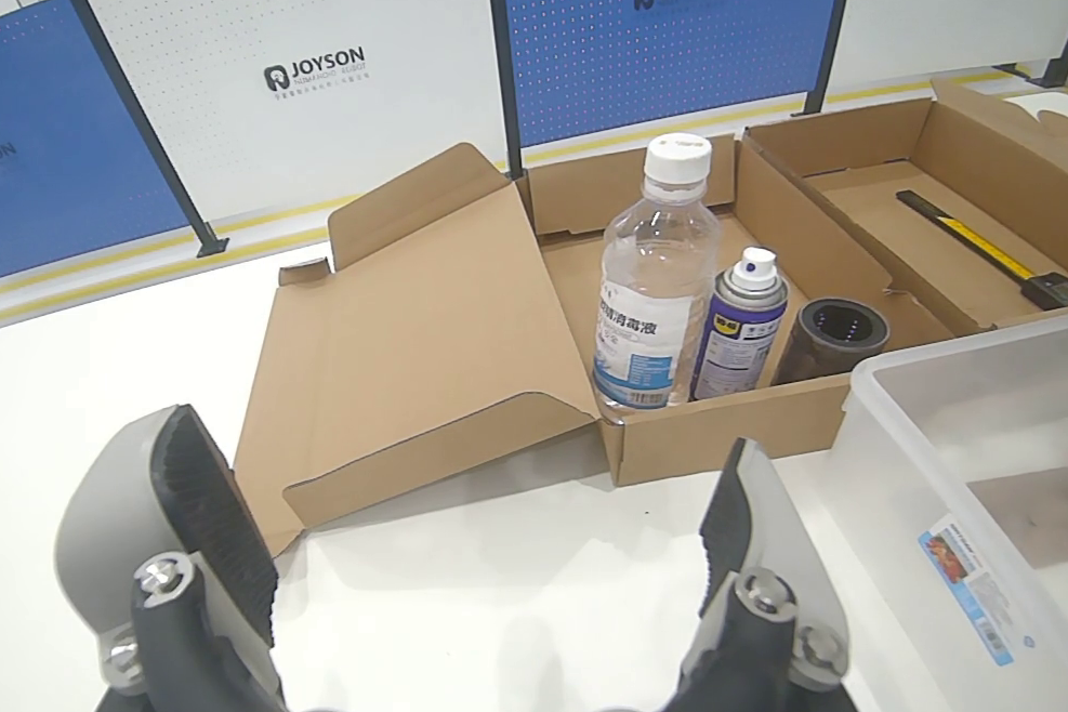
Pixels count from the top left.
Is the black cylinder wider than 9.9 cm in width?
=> No
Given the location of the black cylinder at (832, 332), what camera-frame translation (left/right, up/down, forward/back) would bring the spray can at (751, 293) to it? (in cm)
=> right 6.5, then down 1.8, then forward 2.3
